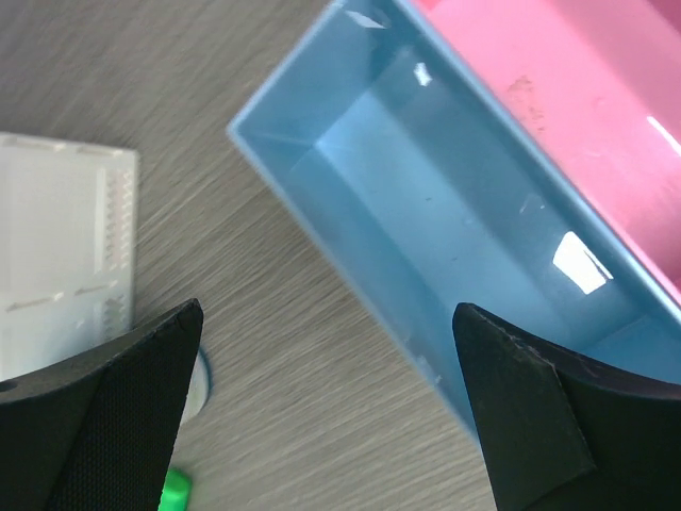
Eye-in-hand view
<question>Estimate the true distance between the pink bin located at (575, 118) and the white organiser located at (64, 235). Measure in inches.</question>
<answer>10.1 inches</answer>
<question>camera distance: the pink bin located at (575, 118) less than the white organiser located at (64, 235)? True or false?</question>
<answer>true</answer>
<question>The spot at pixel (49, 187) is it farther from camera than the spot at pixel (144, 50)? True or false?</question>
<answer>false</answer>
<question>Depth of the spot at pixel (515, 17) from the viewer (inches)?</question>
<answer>7.0 inches</answer>
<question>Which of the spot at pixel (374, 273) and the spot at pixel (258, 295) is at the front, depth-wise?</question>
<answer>the spot at pixel (374, 273)</answer>
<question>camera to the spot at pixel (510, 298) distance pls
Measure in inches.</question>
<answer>7.7 inches</answer>
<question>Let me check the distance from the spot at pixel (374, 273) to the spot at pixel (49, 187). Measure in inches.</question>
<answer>6.7 inches</answer>
